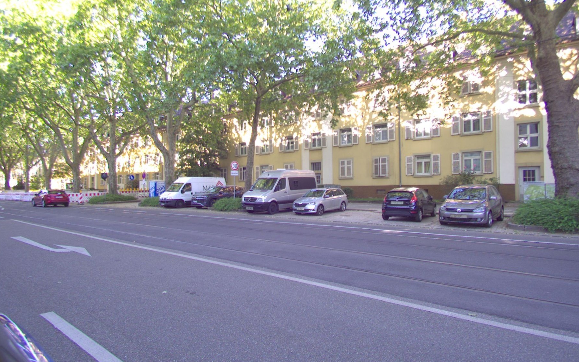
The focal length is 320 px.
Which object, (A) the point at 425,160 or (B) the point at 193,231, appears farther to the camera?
(A) the point at 425,160

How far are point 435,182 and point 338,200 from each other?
10.9 metres

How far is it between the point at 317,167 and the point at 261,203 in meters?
16.8

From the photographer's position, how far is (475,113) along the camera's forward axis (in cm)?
2428

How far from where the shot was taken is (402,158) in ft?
89.3

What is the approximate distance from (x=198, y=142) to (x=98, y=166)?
3682 cm

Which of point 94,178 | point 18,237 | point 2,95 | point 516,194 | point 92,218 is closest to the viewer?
point 18,237

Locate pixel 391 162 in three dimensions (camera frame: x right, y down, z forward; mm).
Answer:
(8704, -1508, 27783)

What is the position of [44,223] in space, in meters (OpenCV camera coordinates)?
(-10.65, 1.80, 13.68)

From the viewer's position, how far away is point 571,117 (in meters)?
11.9

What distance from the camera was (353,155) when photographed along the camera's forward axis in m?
29.9

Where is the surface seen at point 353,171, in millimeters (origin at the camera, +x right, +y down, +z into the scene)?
(5884, -809, 29842)

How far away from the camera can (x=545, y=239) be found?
29.6ft

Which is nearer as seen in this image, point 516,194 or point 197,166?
point 516,194

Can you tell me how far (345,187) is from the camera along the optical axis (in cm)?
3032

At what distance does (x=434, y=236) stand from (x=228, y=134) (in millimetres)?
33874

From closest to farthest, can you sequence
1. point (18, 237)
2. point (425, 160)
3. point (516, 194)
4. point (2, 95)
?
point (18, 237) → point (516, 194) → point (425, 160) → point (2, 95)

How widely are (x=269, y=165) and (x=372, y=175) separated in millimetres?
12125

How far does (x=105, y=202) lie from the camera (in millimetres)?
32240

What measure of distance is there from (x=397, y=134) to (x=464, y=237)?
19700mm

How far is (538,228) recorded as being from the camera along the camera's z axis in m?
11.1

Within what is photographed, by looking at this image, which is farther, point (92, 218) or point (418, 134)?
point (418, 134)

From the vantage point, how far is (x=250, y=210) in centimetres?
1849
